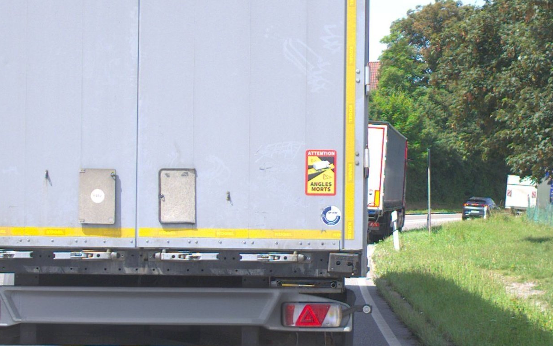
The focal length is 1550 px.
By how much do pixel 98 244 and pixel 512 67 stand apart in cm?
3603

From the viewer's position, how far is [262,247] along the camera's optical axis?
8641 mm

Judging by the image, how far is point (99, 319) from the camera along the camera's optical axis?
8.74 m

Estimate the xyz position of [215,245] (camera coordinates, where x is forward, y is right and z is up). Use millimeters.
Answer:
(8474, -337, -394)

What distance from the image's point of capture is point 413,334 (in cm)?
1651

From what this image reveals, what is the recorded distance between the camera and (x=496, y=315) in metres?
15.9

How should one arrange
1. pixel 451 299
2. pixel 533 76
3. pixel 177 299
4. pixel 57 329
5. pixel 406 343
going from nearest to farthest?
pixel 57 329
pixel 177 299
pixel 406 343
pixel 451 299
pixel 533 76

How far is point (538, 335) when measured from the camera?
12842 mm

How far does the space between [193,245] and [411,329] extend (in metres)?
8.97

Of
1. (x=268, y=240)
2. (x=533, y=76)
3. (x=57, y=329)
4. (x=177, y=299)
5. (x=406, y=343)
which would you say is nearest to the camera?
(x=268, y=240)

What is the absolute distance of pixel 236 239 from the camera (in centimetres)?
848

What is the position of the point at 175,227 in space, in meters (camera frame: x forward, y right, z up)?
(8.79, -0.57, -0.31)

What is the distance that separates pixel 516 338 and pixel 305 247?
489 centimetres

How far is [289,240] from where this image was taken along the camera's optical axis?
27.8 feet

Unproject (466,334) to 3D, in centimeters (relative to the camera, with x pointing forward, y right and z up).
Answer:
(1377, 169, -142)

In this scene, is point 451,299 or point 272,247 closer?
point 272,247

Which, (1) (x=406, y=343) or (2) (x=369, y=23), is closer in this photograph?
(2) (x=369, y=23)

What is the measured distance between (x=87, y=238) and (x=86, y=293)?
1.99 metres

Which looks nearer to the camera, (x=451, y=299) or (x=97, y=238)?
(x=97, y=238)

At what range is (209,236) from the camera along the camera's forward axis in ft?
27.8

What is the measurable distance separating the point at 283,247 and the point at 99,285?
9.16 feet

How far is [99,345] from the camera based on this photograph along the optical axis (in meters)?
9.59

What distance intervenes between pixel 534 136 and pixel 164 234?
31.2 m
